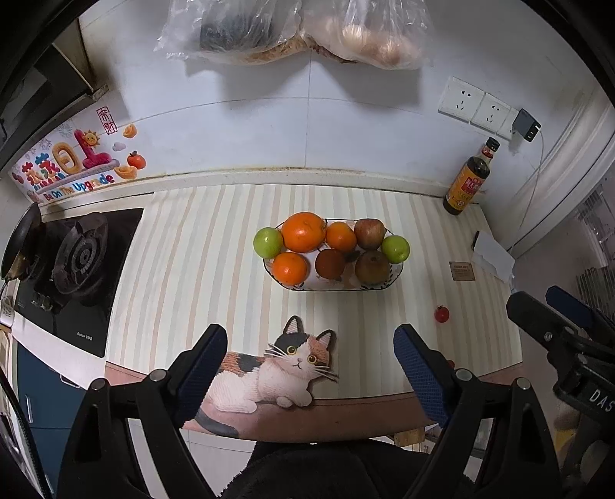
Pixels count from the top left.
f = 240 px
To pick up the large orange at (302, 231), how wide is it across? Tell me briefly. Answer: About 0.078 metres across.
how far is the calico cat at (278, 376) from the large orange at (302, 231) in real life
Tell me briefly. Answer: They're about 0.254 metres apart.
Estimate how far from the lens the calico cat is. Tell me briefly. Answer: 0.361 metres or so.
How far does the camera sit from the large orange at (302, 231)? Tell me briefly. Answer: I'd estimate 0.406 metres.
